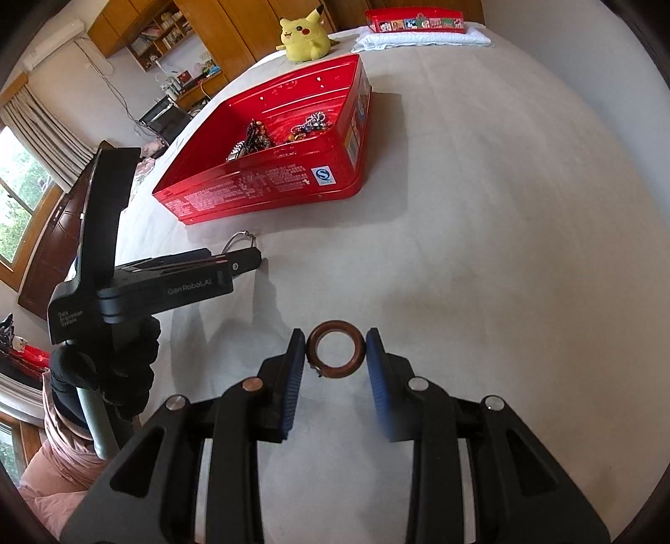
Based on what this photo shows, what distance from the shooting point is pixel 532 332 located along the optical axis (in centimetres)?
12.2

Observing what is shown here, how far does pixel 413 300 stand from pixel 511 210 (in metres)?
0.109

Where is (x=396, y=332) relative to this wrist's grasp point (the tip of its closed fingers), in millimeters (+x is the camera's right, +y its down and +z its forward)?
(36, -2, 24)

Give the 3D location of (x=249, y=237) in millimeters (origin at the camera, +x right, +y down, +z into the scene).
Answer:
(-84, -37, 237)

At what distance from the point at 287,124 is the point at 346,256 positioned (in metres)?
0.267

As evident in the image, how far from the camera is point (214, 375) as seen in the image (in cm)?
18.2

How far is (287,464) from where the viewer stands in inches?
5.23

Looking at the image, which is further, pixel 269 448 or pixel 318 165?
pixel 318 165

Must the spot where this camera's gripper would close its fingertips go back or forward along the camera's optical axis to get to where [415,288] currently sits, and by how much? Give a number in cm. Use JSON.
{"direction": "forward", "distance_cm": 3.3}

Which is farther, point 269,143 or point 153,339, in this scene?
point 269,143

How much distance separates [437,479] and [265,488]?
15.0cm

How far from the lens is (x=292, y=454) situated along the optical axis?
13.6 centimetres

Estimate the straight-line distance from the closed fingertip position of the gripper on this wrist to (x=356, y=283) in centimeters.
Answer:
6.0

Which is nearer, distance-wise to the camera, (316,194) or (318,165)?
(318,165)

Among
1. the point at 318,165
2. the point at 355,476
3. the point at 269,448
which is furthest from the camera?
the point at 318,165

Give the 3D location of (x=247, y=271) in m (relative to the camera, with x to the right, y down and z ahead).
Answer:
(-0.072, -0.003, 0.201)

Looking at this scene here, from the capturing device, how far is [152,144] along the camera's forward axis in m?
1.970

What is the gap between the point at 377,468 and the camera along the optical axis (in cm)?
11.7

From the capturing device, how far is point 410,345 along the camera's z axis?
0.147 meters

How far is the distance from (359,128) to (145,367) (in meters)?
0.269

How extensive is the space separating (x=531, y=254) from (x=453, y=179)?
91mm

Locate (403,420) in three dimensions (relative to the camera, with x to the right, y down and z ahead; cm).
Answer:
(2.0, 4.3, 6.7)

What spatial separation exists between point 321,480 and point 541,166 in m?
0.308

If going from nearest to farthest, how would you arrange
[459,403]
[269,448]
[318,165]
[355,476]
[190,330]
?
[459,403] → [355,476] → [269,448] → [318,165] → [190,330]

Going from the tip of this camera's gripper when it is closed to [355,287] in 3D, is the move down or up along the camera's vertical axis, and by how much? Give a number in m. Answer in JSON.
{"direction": "up", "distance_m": 0.028}

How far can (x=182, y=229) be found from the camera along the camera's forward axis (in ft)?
0.987

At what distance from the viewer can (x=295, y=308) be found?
186 mm
